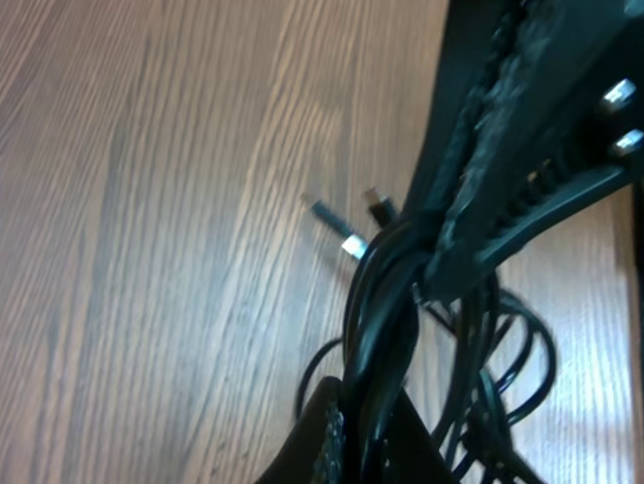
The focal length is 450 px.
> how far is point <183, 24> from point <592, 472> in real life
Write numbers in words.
fifty-four centimetres
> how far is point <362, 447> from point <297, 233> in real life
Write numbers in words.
thirty-two centimetres
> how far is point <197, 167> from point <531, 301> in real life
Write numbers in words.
thirty-two centimetres
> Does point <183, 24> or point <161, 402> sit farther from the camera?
point <183, 24>
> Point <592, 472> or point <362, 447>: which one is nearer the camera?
point <362, 447>
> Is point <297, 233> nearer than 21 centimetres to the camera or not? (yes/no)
no
